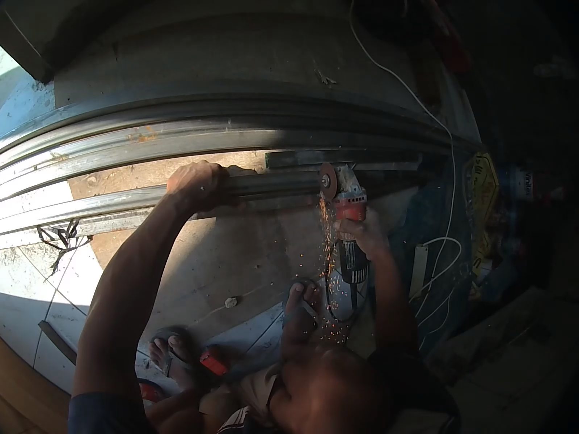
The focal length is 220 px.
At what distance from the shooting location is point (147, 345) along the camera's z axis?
1.266 feet

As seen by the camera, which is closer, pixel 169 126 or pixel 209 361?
pixel 169 126

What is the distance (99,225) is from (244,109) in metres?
0.374

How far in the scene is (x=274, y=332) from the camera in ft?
1.813

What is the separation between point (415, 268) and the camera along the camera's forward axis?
787 millimetres

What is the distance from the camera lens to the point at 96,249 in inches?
12.64

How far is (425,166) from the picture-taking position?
78.6 cm

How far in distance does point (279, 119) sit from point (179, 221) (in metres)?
0.314

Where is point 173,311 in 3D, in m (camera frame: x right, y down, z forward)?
(-0.252, 0.212, 0.413)

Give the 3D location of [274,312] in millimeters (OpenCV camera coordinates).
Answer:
(-36, 252, 550)

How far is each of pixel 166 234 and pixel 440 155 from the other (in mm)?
1120

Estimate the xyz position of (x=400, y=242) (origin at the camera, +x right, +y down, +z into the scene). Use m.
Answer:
(0.380, 0.084, 0.686)

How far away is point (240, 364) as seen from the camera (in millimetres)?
509

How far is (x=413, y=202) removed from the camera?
72.4 cm

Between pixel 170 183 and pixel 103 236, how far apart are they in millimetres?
200

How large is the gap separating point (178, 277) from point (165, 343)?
0.165 meters

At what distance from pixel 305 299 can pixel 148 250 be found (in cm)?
41.9

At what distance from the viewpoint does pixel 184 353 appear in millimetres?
391

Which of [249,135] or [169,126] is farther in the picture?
[249,135]

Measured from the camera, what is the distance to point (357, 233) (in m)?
0.406
